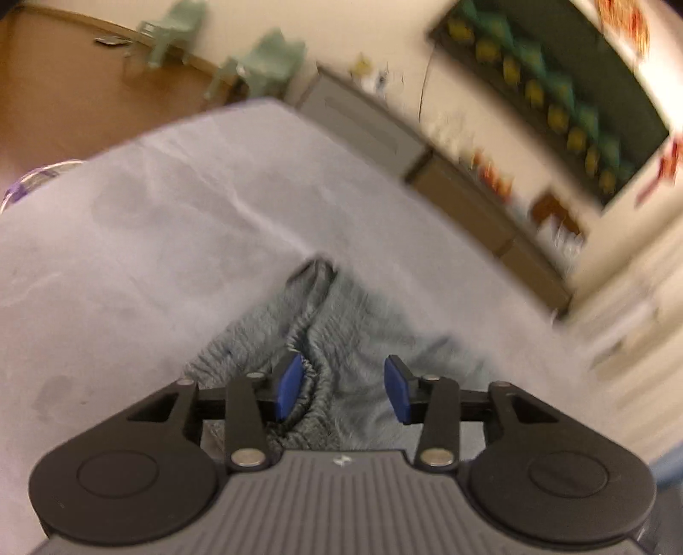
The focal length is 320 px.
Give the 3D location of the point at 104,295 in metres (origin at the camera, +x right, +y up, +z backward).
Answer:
(-0.133, 0.000, -0.141)

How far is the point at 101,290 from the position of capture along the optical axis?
0.141m

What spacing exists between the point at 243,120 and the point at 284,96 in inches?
54.31

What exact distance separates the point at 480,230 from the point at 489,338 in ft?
3.770

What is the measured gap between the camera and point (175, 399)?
8.1 centimetres

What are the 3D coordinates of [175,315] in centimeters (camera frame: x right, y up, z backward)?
(-9.6, -1.1, -16.4)

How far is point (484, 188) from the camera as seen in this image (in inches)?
49.93

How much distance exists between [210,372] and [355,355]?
3.54 inches

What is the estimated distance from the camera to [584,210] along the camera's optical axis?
56.53 inches

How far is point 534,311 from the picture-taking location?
52.8 cm

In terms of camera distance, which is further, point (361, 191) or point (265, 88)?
point (265, 88)

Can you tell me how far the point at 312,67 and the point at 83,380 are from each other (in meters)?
1.741

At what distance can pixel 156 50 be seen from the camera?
1.144m

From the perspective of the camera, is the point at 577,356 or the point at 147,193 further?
the point at 577,356

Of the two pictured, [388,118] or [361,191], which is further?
[388,118]

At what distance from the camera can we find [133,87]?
3.411 feet

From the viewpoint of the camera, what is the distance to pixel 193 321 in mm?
169
